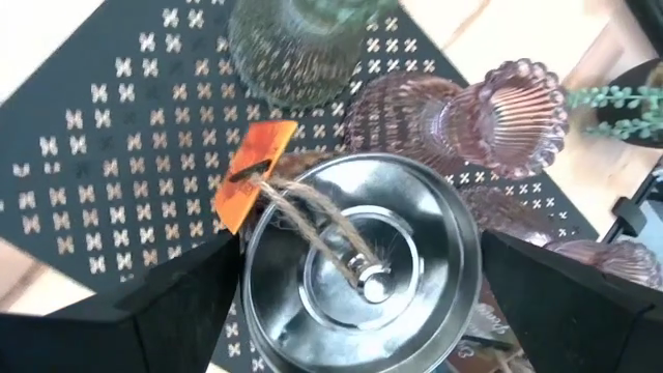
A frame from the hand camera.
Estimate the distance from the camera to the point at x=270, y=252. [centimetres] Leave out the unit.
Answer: 9.1
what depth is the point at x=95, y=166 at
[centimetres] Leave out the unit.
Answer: 15.4
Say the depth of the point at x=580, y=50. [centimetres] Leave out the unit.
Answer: 39.4
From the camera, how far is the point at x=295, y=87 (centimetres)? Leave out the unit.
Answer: 16.7
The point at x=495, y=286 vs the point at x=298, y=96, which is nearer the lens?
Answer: point at x=495, y=286
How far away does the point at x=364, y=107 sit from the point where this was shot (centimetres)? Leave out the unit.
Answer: 17.7
